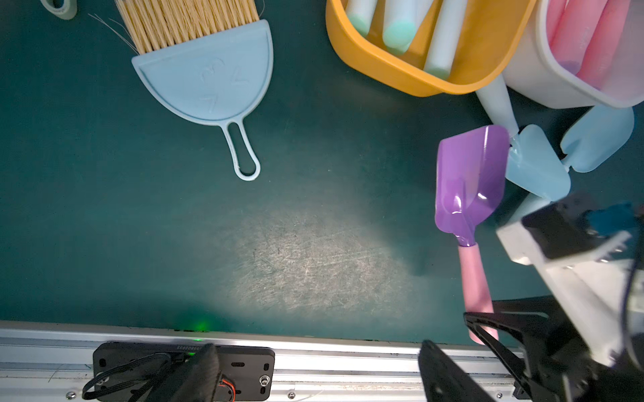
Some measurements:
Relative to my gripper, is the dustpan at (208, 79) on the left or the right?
left
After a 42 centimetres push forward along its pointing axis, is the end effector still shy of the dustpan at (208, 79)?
Nope.
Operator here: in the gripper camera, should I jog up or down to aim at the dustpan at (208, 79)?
up
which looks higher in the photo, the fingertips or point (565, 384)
The fingertips.
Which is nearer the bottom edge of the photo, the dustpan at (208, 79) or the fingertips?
The fingertips.
